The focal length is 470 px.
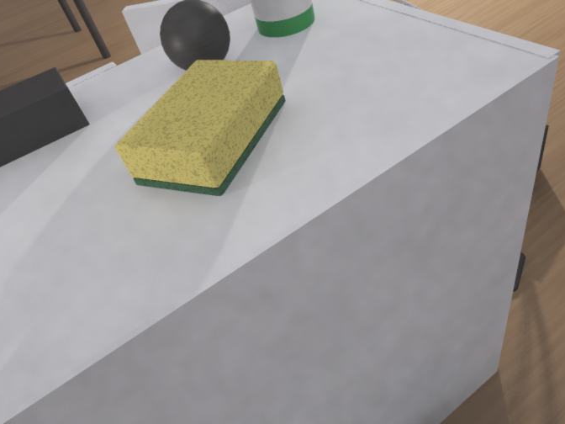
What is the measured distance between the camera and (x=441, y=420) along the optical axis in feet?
1.94

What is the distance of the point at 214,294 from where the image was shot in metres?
0.24

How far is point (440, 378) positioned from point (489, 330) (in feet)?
0.26

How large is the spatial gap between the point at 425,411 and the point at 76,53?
5.698 ft

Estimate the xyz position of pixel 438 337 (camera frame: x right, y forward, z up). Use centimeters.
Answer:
(14.8, 44.6, -11.9)

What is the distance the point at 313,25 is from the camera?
42.9 cm

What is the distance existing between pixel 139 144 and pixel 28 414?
15.1 centimetres

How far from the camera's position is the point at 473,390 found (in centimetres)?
60.7

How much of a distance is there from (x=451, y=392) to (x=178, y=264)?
0.43 metres

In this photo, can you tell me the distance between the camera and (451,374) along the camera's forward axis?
0.52 m

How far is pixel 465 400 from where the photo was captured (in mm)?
606

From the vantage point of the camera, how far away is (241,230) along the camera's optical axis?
263 millimetres

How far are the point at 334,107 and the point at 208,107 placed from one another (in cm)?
8.8

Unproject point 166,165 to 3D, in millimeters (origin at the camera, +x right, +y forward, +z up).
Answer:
(-69, 284, 28)

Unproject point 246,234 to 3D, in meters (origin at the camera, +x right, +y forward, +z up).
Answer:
(-0.019, 0.260, -0.012)

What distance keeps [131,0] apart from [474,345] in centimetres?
207.0

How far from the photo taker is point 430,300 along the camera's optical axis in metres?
0.39

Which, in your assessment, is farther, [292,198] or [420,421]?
[420,421]

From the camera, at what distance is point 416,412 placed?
52.1 centimetres
